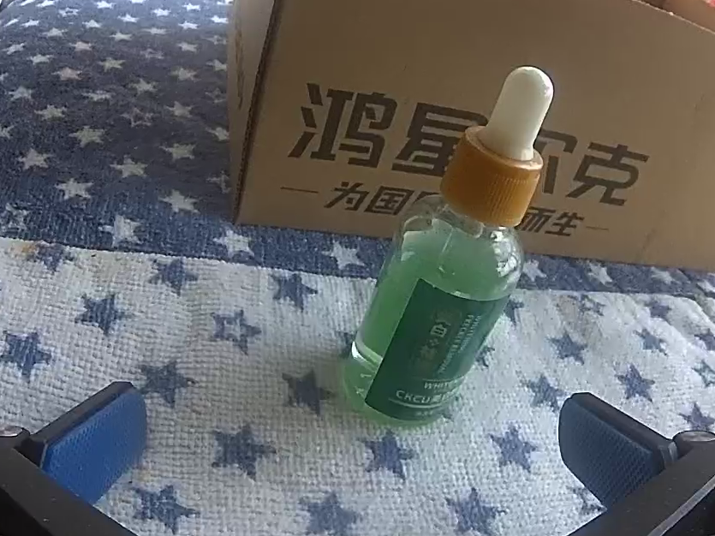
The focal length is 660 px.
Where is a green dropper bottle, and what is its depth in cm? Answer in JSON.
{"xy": [453, 265], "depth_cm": 13.6}
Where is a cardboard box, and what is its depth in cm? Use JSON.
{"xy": [382, 10], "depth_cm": 17.3}
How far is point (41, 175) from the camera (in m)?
0.206
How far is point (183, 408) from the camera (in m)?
0.150
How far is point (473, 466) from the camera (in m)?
0.157
